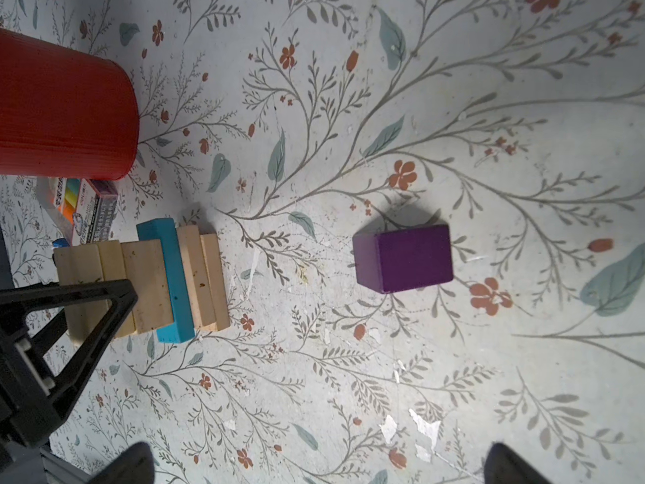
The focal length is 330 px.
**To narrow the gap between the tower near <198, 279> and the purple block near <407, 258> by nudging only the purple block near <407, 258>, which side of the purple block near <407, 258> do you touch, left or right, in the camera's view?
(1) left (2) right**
2

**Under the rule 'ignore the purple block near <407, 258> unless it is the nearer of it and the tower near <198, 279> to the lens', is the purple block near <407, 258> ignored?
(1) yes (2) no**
2

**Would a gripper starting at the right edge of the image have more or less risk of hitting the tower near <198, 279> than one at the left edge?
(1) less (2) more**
1

